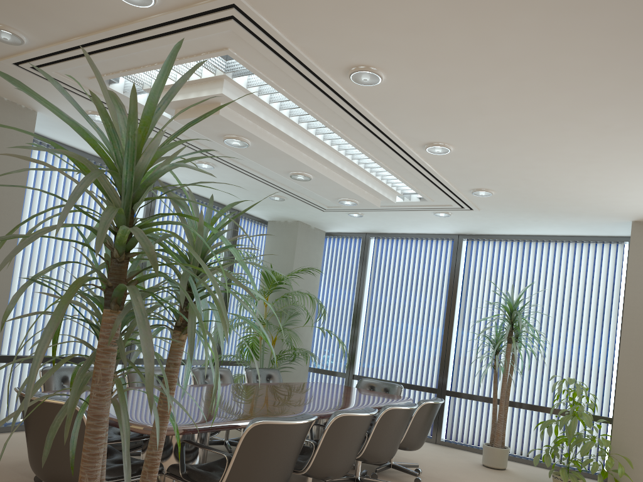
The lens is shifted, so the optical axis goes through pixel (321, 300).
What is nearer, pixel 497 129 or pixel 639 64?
pixel 639 64

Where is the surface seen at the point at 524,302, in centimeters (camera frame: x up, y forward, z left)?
(-3, 762, -280)

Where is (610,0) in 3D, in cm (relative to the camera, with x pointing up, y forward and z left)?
(134, 247, -129)

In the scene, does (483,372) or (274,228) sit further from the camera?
(274,228)

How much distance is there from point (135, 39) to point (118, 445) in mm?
2856

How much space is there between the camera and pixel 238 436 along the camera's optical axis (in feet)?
22.2

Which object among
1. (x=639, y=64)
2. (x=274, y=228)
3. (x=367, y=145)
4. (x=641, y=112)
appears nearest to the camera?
(x=639, y=64)

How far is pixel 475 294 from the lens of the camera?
794cm

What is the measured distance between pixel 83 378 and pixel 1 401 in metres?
5.15

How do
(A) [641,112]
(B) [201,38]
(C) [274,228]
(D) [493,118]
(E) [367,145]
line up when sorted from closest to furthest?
(B) [201,38]
(A) [641,112]
(D) [493,118]
(E) [367,145]
(C) [274,228]

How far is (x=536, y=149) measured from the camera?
436cm

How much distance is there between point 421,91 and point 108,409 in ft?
9.91

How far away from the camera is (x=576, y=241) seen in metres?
7.25

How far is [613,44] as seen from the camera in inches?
111

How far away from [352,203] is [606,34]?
347cm

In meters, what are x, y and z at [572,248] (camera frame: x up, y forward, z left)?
(0.68, 7.32, -3.33)

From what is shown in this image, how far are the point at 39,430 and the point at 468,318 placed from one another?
6.06 metres

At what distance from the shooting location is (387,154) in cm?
494

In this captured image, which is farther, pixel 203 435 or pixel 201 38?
pixel 203 435

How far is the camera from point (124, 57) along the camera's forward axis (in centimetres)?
364

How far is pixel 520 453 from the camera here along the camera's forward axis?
7.43 m

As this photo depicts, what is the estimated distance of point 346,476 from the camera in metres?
5.13

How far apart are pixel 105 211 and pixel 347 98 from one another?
2.99 metres
